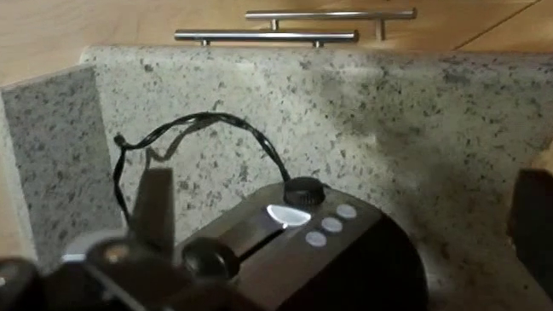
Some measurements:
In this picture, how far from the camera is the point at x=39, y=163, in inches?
Its depth is about 21.8in.

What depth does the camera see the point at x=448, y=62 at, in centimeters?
I'd estimate 39.9cm.

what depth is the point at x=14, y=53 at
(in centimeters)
It's about 53.9cm away.

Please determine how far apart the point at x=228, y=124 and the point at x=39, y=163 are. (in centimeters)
Estimated: 18.7cm.

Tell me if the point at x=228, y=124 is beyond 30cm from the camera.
Yes

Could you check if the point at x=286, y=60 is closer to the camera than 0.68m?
Yes

